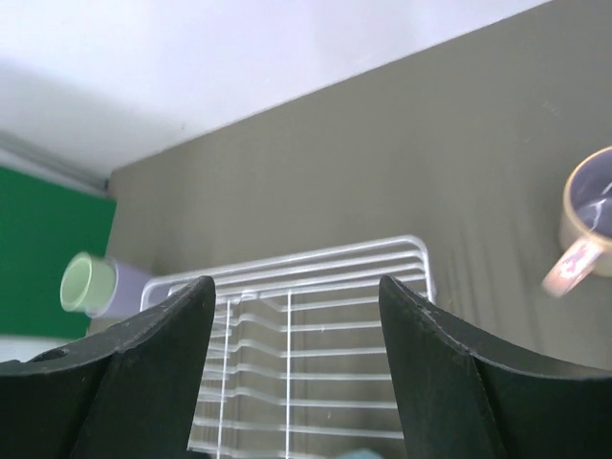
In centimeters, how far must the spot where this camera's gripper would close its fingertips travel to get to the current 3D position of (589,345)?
35.6

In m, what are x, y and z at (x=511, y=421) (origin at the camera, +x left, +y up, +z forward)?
(-0.031, -0.029, 0.056)

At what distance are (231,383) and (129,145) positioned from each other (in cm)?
57.1

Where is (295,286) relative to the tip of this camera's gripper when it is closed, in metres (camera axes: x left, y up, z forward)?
(0.012, -0.057, 0.393)

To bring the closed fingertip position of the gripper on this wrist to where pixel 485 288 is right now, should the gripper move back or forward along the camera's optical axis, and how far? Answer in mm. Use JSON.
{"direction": "forward", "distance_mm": 268}

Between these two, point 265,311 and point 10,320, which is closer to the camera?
point 265,311

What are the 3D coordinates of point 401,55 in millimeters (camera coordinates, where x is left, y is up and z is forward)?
(-149, 277, 584)

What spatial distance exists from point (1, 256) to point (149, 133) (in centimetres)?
35.6

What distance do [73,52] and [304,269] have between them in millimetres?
495

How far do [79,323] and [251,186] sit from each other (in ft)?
1.531

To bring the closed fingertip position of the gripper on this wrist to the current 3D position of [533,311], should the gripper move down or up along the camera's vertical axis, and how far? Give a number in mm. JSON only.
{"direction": "down", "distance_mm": 62}

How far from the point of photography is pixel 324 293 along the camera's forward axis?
1.696 ft

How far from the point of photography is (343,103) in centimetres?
60.7

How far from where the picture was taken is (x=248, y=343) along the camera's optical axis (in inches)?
21.74

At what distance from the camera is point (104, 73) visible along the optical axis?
2.041 feet

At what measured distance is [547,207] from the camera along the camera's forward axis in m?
0.410

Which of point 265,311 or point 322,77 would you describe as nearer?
point 265,311

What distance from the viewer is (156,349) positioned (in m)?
0.089

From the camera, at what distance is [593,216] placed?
385 millimetres

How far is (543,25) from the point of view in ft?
1.566

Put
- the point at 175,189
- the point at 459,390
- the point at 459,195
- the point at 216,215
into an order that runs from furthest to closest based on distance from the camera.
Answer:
1. the point at 175,189
2. the point at 216,215
3. the point at 459,195
4. the point at 459,390

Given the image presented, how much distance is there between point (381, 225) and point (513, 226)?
0.159 metres

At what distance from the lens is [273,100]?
0.688 metres

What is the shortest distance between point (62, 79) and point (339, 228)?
21.32 inches

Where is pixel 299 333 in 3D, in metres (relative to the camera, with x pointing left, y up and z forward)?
(0.008, -0.139, 0.517)

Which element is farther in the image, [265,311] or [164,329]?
[265,311]

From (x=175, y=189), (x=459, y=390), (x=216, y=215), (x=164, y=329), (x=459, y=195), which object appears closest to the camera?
(x=459, y=390)
